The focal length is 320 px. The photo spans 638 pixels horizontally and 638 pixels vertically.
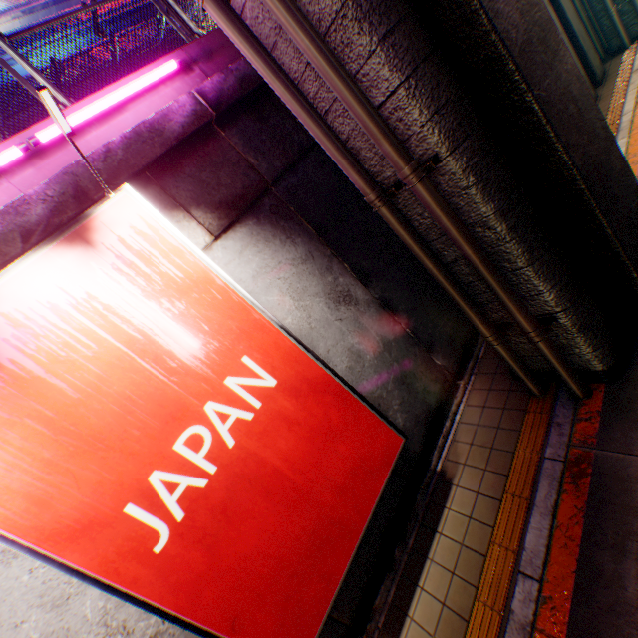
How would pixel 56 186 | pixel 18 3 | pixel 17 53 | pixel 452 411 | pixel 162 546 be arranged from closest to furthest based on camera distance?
1. pixel 162 546
2. pixel 56 186
3. pixel 17 53
4. pixel 452 411
5. pixel 18 3

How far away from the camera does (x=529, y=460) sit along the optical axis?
4.27 m

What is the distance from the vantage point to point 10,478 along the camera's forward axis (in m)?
2.36

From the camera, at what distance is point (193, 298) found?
3205mm

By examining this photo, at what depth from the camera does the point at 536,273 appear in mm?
3723

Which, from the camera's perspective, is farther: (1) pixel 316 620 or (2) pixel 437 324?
(2) pixel 437 324

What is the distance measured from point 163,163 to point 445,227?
134 inches

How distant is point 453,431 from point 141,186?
5839 mm

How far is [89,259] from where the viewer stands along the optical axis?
9.22ft

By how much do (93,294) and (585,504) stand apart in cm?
550

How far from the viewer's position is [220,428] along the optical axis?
315cm

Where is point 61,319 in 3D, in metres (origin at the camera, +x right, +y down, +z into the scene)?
(-2.14, 0.00, 2.65)

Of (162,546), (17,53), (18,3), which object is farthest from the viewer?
(18,3)

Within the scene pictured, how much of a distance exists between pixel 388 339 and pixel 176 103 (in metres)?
4.39

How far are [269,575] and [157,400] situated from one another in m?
2.08

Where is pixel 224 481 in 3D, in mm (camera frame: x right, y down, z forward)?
(-912, 1579, 3090)

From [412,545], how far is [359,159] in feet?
17.5

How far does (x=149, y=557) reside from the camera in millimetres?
2703

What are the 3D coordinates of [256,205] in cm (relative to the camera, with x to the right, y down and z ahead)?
(-87, -159, 447)

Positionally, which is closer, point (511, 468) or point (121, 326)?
point (121, 326)

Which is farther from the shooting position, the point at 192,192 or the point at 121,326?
the point at 192,192

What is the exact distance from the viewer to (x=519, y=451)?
4438 mm

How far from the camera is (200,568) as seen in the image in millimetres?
2881
